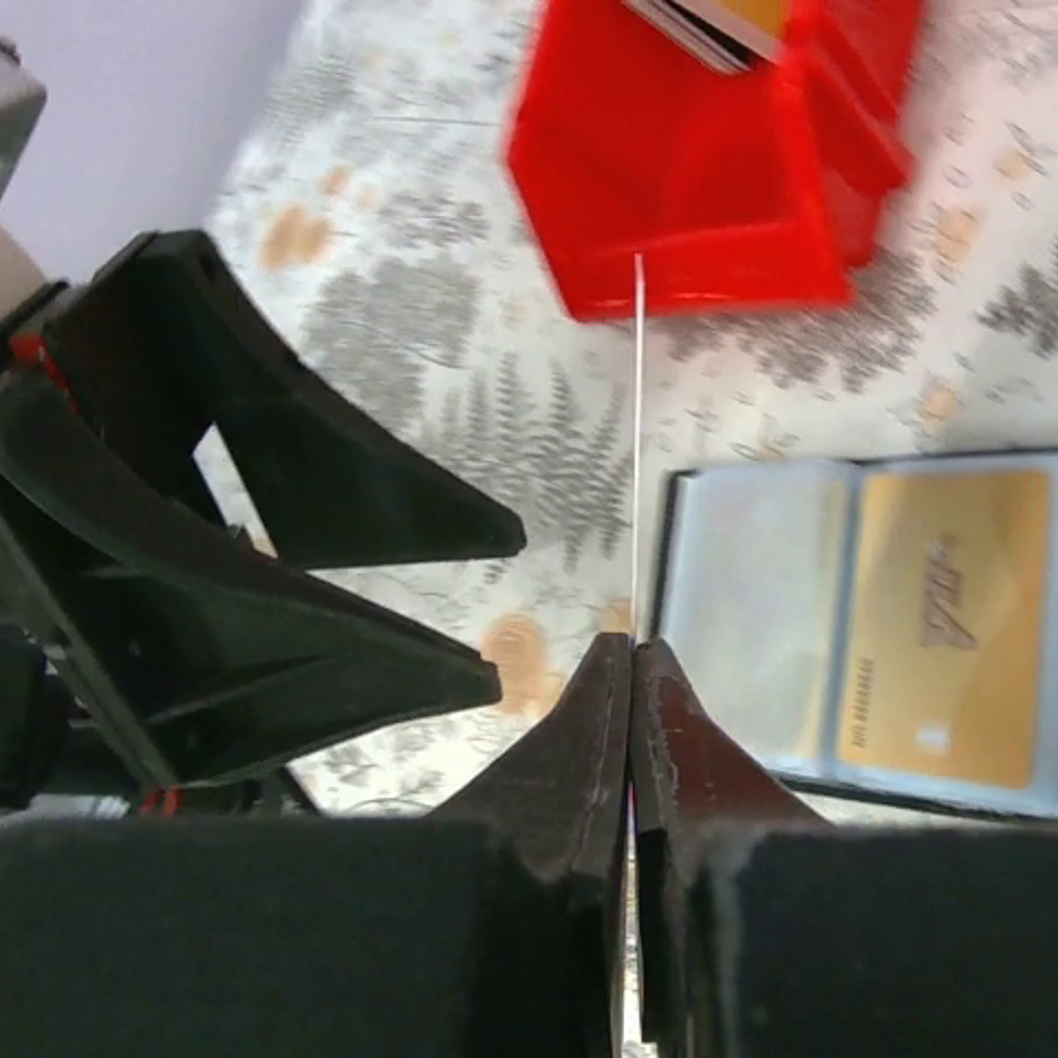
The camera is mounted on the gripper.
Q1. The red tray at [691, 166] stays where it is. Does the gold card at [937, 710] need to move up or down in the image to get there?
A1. up

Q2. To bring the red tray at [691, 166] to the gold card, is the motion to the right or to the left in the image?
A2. right

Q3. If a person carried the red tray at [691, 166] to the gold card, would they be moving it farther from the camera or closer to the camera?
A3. closer

